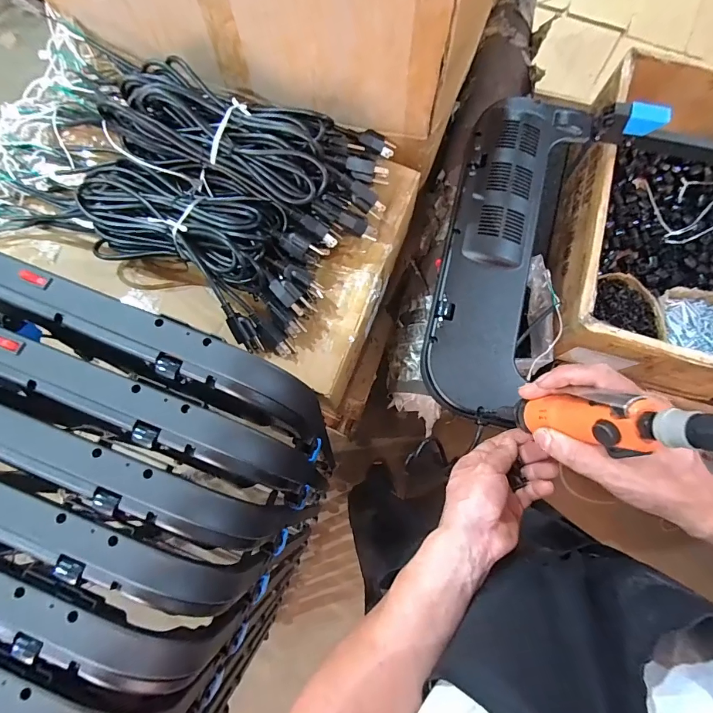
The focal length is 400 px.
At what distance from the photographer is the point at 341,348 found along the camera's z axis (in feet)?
1.65

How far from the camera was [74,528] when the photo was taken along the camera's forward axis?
34.2 centimetres

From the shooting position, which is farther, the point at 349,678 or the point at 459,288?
the point at 459,288

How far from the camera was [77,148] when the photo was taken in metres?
0.58

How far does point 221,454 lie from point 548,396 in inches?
12.00

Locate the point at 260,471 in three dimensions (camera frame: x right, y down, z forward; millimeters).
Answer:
(-90, 107, 374)

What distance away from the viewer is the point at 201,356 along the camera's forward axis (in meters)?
0.37

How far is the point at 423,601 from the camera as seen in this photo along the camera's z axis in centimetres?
36.9

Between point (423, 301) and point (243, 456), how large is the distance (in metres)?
0.35

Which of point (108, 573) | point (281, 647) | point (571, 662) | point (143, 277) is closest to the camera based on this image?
point (571, 662)

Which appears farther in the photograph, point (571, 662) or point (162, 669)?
point (162, 669)

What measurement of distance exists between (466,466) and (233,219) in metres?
0.40

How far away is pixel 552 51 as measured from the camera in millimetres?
1559

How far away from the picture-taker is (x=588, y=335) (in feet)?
1.97

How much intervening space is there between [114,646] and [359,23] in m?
0.62

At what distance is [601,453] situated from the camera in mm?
321

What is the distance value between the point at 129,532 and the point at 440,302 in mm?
424

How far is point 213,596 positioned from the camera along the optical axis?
1.211ft

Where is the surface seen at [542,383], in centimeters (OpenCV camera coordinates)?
(16.2, 2.3, 35.1)

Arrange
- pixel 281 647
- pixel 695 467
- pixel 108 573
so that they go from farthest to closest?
pixel 281 647 → pixel 108 573 → pixel 695 467

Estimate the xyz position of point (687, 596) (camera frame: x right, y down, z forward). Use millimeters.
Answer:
(206, 150, 250)

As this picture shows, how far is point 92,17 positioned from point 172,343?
49.9cm

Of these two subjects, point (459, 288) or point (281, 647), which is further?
point (281, 647)
